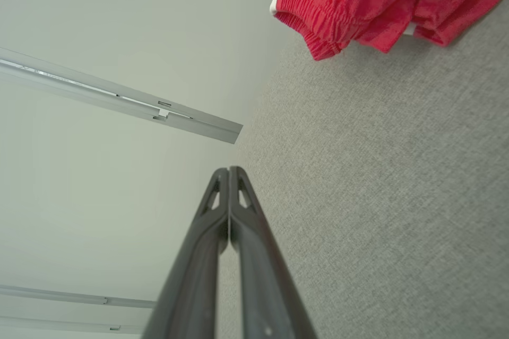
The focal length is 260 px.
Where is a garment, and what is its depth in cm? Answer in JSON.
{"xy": [373, 1], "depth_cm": 13.6}
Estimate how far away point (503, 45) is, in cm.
11.8
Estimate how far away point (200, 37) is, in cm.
63.5
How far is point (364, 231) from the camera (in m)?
0.166
